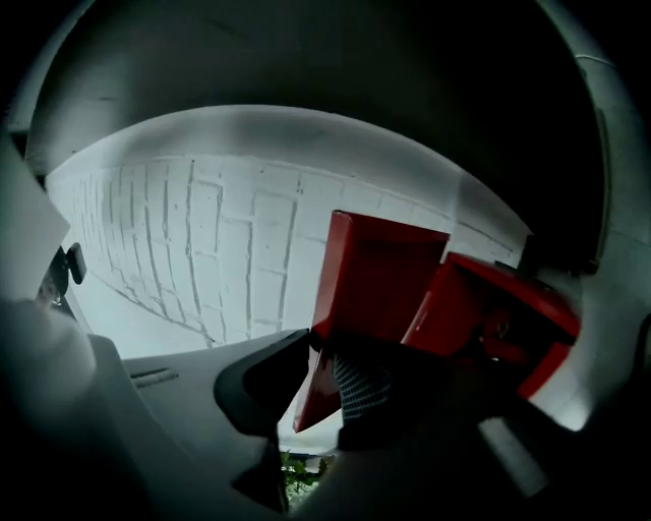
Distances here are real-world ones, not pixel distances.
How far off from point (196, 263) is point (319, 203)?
0.260 metres

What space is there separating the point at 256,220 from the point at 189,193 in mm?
138

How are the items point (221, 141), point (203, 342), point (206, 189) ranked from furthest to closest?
point (203, 342) → point (206, 189) → point (221, 141)

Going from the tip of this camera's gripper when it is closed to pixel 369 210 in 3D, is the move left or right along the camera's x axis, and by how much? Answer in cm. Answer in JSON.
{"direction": "right", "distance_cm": 7.1}

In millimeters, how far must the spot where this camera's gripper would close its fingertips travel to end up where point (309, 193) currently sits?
177

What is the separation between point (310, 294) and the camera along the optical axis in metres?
0.268

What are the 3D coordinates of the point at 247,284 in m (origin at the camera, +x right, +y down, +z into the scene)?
(-0.145, 0.050, 0.263)

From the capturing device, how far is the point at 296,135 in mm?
174

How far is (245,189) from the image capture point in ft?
0.668

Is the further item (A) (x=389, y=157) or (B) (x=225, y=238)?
(B) (x=225, y=238)

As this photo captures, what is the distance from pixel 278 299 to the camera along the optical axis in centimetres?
27.3

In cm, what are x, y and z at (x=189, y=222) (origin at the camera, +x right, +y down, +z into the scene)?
(-24.4, -6.3, 21.8)

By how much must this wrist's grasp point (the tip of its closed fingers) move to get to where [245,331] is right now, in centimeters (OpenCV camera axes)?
(-17.8, 11.6, 20.2)

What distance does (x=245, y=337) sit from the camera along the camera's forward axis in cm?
31.7

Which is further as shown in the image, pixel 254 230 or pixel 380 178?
pixel 254 230

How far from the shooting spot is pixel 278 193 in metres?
0.208

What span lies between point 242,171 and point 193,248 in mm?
173

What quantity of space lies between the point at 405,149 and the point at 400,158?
0.68 inches

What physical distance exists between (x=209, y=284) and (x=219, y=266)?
0.057 m

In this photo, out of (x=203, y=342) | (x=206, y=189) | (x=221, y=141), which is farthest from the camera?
(x=203, y=342)

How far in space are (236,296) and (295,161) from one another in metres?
0.263

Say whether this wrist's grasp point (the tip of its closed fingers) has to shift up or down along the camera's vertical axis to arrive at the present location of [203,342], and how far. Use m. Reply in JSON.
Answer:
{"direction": "down", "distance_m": 0.187}

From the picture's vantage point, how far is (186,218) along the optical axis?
8.46 inches

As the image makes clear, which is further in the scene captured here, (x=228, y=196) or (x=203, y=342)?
(x=203, y=342)

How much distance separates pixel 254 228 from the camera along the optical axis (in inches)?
8.90

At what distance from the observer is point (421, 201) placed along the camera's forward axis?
21.0cm

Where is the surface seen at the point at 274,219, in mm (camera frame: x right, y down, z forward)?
(-79, -57, 221)
